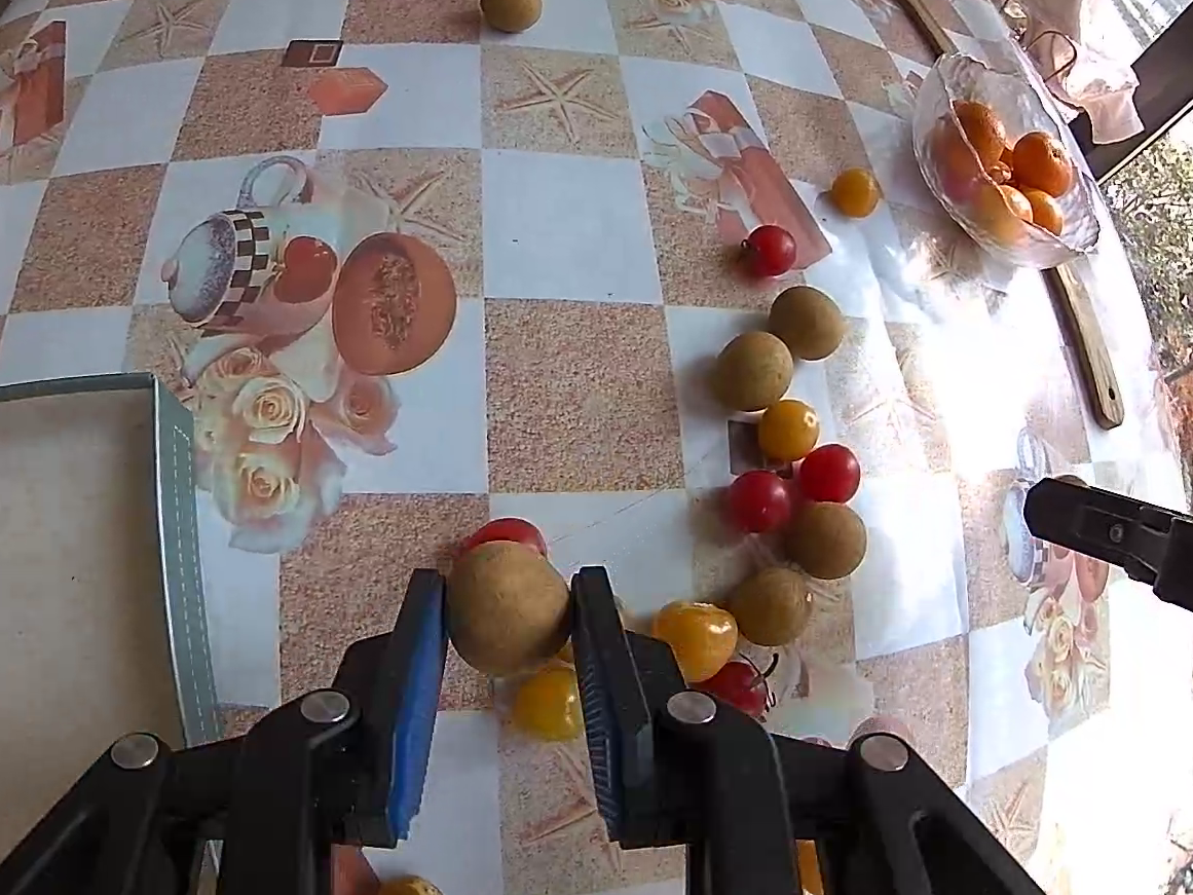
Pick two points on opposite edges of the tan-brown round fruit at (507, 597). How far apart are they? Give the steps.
Actual span ≈ 2.5 cm
Edges: (506, 541), (510, 674)
Span in pixels = √((510 − 506)² + (674 − 541)²) = 133 px
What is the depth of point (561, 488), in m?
0.196
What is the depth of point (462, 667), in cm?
17.7
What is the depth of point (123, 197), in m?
0.208
